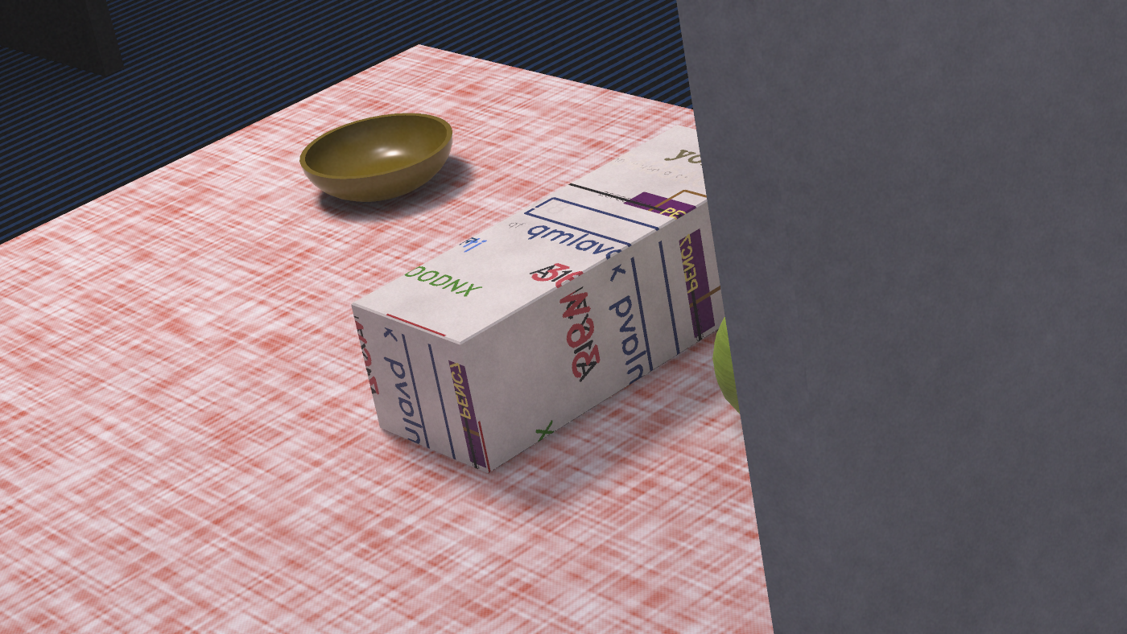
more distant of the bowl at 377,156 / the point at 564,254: the bowl at 377,156
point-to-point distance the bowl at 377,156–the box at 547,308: 13 in
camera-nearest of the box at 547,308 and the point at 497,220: the box at 547,308
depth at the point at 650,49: 149 in
